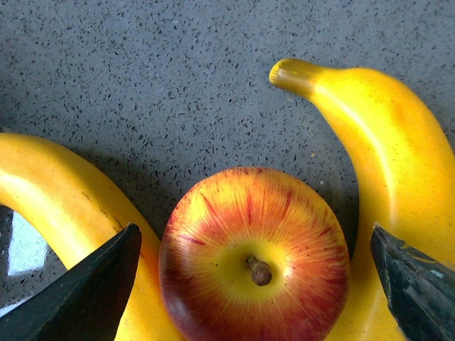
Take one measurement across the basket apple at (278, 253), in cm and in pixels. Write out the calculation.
True size ≈ 6.5 cm
Endpoints: (159, 253), (348, 253)
Size in pixels = 348 - 159 = 189 px
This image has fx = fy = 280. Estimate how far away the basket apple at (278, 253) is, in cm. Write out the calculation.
Depth = focal length × true size / size in pixels = 280 × 6.5 / 189 = 9.6 cm
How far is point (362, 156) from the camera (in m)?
0.139
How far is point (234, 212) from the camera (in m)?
0.091
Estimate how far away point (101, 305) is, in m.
0.076
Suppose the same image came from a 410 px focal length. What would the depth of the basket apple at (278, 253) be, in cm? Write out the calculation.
Depth = focal length × true size / size in pixels = 410 × 6.5 / 189 = 14.1 cm
